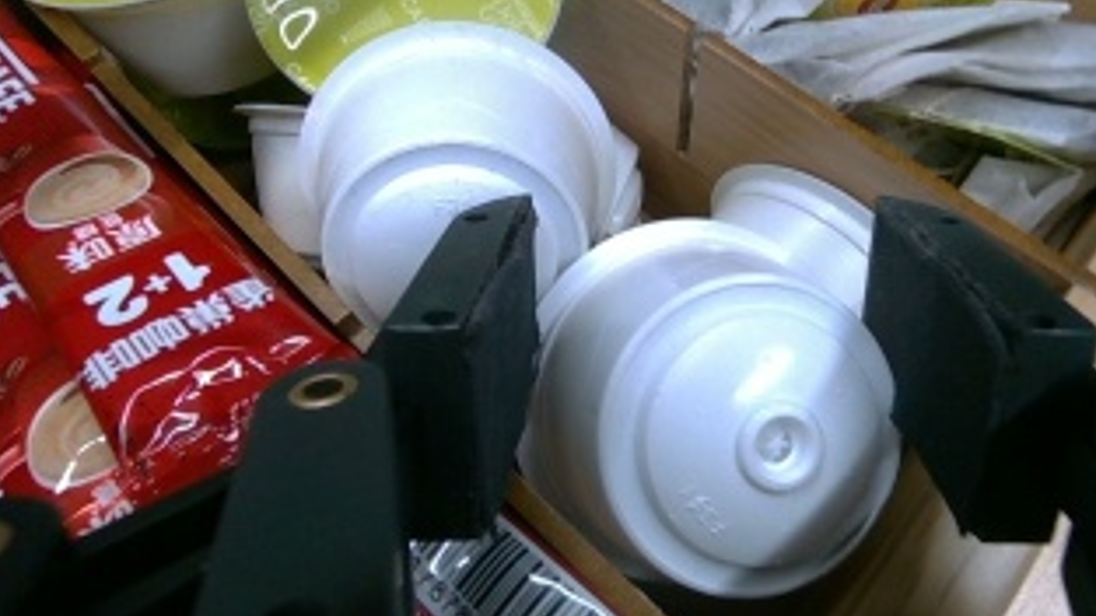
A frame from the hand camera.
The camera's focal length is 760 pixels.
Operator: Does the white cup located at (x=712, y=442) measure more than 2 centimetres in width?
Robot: yes
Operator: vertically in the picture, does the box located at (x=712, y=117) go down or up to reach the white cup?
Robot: down
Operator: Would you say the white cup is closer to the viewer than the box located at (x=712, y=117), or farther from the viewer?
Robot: closer
